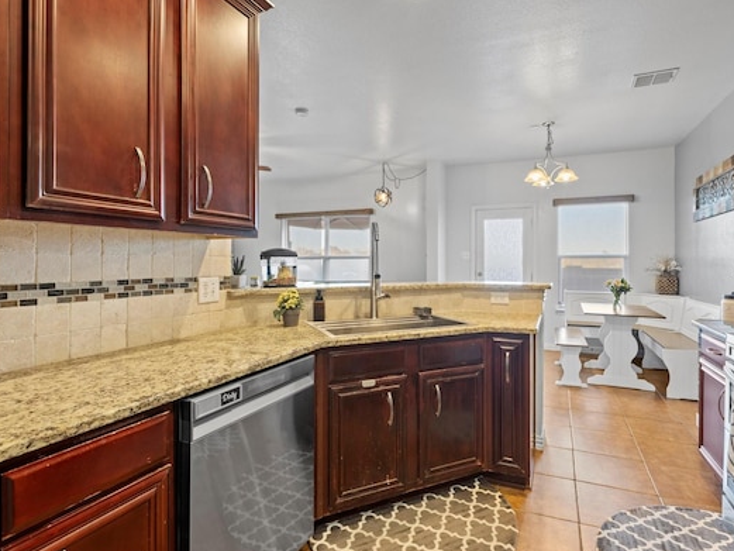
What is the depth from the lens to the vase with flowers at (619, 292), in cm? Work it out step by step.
Edge pixels: (609, 280), (619, 306)
Real size parallel to the image plane ~ 29.3 cm
Size in pixels = sqrt((619 - 609)**2 + (306 - 280)**2) = 28 px
Focal length ~ 400 px
Distance from the camera = focal length * real size / size in pixels = 400 * 29.3 / 28 = 418.6 cm
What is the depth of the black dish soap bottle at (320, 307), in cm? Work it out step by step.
Edge pixels: (319, 288), (319, 321)
Real size parallel to the image plane ~ 19.7 cm
Size in pixels = 321 - 288 = 33 px
Distance from the camera = focal length * real size / size in pixels = 400 * 19.7 / 33 = 238.8 cm
